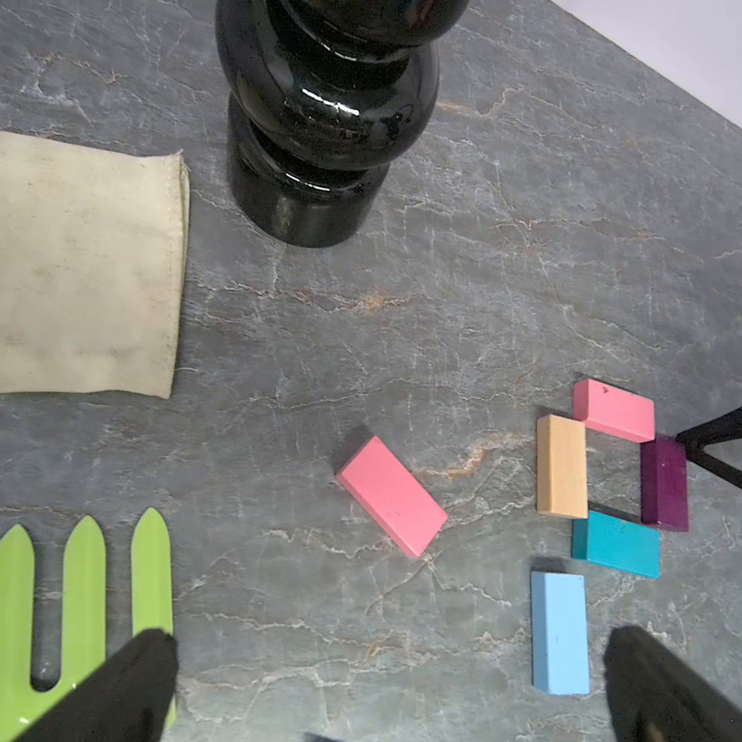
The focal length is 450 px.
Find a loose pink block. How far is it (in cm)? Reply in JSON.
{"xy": [390, 496], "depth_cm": 24.5}
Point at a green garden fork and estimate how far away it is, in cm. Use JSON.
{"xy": [74, 614], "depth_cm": 19.4}
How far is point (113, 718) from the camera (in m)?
0.077
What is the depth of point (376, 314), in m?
0.285
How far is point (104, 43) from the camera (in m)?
0.265
